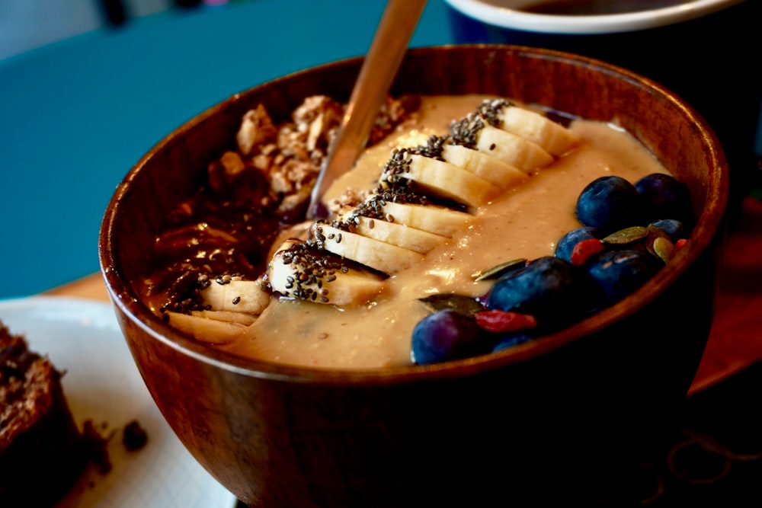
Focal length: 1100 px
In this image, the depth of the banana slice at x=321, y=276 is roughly 9.7 in.
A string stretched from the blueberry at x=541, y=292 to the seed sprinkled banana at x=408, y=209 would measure 2.1 in.
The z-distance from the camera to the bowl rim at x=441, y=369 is 7.6 in.
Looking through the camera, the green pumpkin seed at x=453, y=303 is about 9.1 in away.
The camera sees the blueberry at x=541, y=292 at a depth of 8.5 in.
